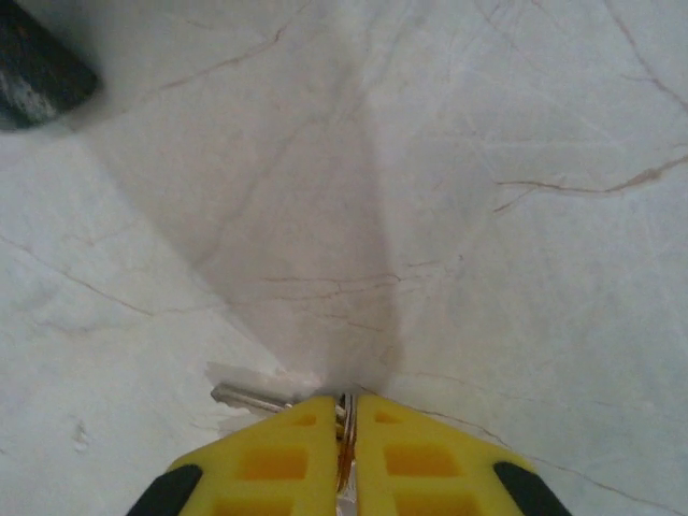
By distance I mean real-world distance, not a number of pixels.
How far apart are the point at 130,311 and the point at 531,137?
0.340ft

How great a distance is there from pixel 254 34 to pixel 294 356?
0.071 metres

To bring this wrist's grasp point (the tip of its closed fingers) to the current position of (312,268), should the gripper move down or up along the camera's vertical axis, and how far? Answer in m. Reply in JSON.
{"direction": "up", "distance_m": 0.033}

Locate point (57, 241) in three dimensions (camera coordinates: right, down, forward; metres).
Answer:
(-0.078, -0.005, 0.116)

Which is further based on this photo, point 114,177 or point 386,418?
point 114,177

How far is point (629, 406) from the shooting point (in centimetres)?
7.8

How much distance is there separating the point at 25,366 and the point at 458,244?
0.444 feet

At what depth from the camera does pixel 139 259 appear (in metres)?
0.108

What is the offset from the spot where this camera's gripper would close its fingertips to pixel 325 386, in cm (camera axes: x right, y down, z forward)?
(-0.5, -0.6, 0.5)

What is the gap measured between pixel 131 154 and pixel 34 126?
23mm

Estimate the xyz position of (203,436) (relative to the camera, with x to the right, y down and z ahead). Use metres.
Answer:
(-0.036, 0.048, 0.113)

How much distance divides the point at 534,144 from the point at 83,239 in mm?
111

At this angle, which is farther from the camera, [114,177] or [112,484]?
[112,484]

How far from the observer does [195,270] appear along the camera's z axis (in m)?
0.103

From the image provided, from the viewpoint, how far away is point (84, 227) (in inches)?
4.40

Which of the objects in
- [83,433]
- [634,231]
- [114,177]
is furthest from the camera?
[83,433]

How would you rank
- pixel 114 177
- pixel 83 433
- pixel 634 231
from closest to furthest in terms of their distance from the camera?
pixel 634 231, pixel 114 177, pixel 83 433

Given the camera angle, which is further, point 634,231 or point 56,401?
point 56,401

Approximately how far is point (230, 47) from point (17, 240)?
0.086m

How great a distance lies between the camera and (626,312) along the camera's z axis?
75mm

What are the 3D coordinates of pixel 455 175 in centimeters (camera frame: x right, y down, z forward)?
(2.2, -1.6, 8.0)

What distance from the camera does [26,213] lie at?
0.385 ft

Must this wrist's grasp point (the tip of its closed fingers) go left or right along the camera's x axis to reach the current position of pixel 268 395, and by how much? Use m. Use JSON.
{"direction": "left", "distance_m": 0.019}

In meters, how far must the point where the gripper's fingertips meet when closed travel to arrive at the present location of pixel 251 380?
0.026

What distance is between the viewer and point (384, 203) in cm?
8.5

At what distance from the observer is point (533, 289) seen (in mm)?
80

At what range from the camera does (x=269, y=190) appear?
0.093 metres
